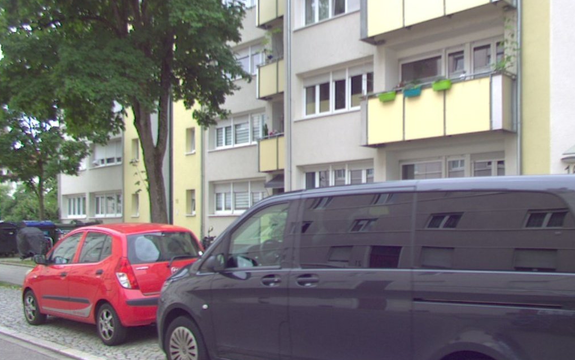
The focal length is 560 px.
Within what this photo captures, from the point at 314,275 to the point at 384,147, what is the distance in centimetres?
1091

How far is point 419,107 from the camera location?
1343 cm

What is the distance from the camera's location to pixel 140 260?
7.44 metres

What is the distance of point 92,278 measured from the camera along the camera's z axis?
7599mm

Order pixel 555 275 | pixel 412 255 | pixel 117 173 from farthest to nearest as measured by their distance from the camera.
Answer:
pixel 117 173
pixel 412 255
pixel 555 275

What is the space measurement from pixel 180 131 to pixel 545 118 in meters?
18.3

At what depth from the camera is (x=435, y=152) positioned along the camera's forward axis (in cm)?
1455

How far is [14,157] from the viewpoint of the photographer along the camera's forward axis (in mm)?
29130

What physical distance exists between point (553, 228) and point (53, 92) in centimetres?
1511

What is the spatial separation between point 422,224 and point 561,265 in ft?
3.34

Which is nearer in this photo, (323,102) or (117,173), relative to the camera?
(323,102)

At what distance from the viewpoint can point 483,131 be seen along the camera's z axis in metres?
13.0

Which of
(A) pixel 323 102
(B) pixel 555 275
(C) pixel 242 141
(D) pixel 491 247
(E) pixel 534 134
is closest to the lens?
(B) pixel 555 275

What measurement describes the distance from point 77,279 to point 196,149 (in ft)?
59.5

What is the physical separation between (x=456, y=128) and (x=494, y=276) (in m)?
9.81

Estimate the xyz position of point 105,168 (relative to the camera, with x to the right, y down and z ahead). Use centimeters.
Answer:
(-986, -59, 3194)

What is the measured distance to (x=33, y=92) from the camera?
51.9 ft

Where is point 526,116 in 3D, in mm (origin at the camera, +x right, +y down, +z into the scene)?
(5353, -1381, 12264)

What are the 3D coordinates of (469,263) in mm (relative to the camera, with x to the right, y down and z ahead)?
(1158, 509, 3467)

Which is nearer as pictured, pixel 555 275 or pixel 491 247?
pixel 555 275

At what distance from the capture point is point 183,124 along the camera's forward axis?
26.7 meters

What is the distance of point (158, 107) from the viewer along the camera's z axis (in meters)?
17.8

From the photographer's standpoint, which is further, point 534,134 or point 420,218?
point 534,134
